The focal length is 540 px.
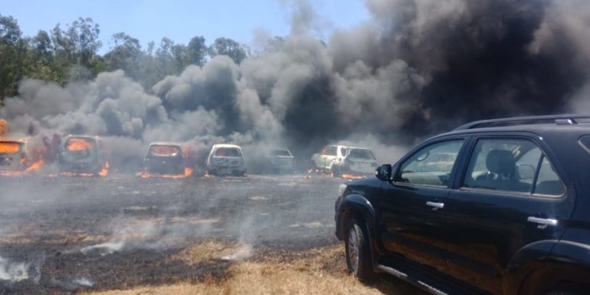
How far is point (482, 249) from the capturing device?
3738 millimetres

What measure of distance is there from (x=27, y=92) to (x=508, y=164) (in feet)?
118

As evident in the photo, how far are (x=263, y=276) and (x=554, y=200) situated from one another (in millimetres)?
3358

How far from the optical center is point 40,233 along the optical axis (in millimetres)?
8516

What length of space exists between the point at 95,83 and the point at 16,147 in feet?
48.2

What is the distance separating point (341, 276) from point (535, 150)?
276 cm

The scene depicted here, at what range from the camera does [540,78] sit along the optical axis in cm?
2969

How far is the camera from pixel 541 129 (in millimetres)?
3648

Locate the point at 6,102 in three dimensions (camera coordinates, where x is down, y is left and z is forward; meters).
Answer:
(-2.75, 17.63, 33.00)

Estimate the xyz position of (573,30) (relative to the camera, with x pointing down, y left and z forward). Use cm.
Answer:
(-609, -1448, 2806)

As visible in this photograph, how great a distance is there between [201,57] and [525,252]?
57.9 m

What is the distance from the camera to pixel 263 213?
430 inches

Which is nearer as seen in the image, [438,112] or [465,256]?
[465,256]

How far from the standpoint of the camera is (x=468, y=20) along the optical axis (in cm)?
3098

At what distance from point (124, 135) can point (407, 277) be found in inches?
1049

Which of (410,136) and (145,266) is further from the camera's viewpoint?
(410,136)

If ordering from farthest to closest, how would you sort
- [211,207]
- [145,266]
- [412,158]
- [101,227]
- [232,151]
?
[232,151] > [211,207] > [101,227] > [145,266] > [412,158]

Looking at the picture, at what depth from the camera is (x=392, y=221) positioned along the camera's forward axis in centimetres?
495

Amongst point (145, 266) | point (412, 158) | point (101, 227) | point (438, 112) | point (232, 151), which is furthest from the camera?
point (438, 112)

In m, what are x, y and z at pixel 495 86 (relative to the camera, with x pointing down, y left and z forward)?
(-3.47, -11.40, 30.64)

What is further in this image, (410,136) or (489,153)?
(410,136)

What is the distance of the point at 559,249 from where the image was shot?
3.06m

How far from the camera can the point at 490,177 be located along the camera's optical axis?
400 cm
